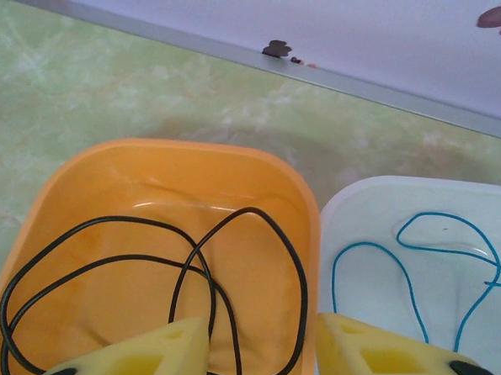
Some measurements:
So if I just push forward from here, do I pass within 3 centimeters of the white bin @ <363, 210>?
nope
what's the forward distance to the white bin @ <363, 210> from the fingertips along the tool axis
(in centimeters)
11.7
